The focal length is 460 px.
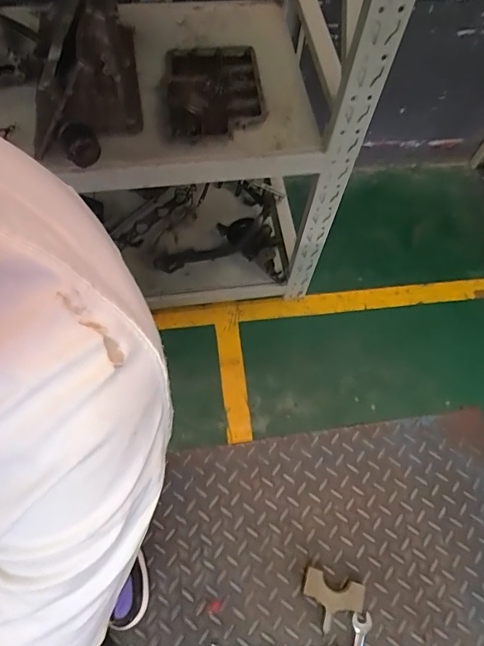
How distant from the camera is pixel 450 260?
70.80 inches

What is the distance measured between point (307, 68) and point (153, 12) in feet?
1.417

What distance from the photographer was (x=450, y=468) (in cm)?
85.4

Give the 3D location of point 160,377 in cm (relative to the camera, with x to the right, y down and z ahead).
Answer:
(-3.7, 2.5, 21.1)

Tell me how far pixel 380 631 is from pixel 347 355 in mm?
1047

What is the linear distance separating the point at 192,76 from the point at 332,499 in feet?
3.244

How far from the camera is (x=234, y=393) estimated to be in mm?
1595

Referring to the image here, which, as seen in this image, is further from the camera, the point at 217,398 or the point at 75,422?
the point at 217,398

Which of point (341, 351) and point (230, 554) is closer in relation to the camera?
point (230, 554)

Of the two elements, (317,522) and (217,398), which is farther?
(217,398)

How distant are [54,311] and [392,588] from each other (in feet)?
2.655

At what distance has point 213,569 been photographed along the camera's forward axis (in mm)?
773

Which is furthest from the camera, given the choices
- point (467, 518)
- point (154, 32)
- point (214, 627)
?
point (154, 32)

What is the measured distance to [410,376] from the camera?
66.69 inches

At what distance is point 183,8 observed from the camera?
1.220 meters

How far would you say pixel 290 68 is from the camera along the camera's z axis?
1.162 meters

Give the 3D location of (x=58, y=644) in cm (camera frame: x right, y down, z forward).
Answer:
(-11.1, 19.4, 28.0)

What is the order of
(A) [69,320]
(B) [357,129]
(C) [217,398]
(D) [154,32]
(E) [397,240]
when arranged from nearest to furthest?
(A) [69,320] < (B) [357,129] < (D) [154,32] < (C) [217,398] < (E) [397,240]

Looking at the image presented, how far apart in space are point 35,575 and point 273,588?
25.38 inches

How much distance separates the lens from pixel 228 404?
5.153 ft

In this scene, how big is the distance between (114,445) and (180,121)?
1.041 m

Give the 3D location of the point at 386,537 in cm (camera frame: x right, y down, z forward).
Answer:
(25.1, 37.2, 80.4)

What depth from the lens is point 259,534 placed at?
0.799m
